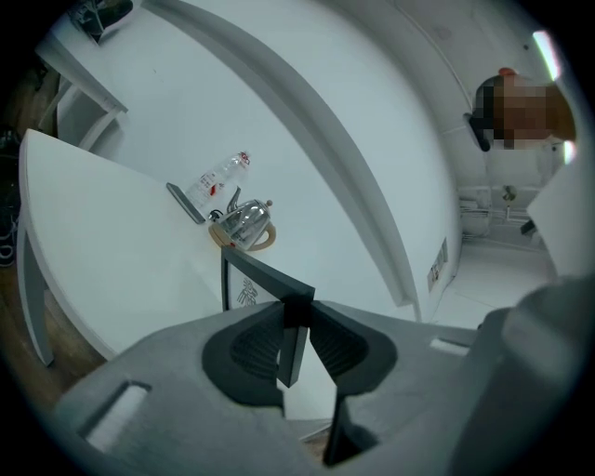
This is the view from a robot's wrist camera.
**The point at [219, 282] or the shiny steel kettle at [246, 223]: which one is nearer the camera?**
Looking at the point at [219, 282] and the shiny steel kettle at [246, 223], the camera sits closer to the point at [219, 282].

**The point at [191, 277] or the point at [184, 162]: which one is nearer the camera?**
Looking at the point at [191, 277] and the point at [184, 162], the camera sits closer to the point at [191, 277].

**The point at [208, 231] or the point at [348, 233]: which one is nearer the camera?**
Looking at the point at [208, 231] and the point at [348, 233], the camera sits closer to the point at [208, 231].

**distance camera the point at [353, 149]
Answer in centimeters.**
The distance between the lens and the point at [353, 149] is 58.1 cm.

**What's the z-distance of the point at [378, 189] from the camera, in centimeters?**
The point at [378, 189] has a depth from the camera of 64.0 cm.

